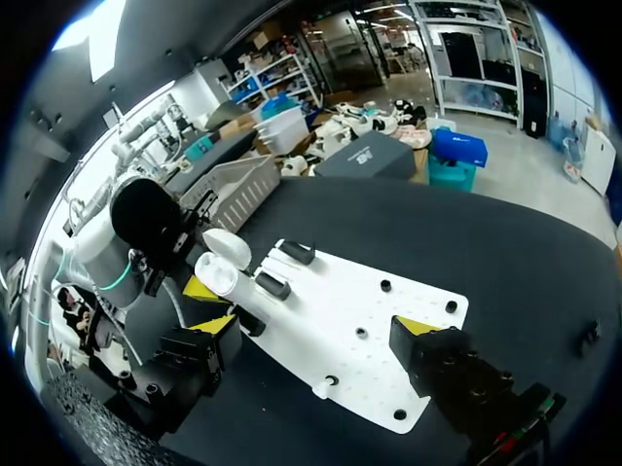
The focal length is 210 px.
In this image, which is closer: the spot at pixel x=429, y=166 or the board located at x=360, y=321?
board located at x=360, y=321
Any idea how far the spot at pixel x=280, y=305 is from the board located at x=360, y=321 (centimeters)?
11.1
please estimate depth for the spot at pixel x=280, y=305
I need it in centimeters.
26.2
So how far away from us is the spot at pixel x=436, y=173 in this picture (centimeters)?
94.9
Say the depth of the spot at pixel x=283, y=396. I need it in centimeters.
18.2
